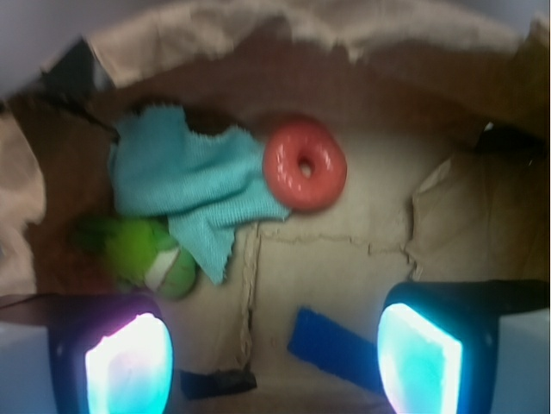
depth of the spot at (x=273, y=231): 206 mm
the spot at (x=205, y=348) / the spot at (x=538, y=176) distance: 246 mm
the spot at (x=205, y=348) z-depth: 195 mm
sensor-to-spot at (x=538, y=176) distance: 161 mm
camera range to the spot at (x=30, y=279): 92 mm
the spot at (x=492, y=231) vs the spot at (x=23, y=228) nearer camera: The spot at (x=23, y=228)
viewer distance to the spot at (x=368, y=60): 143 mm
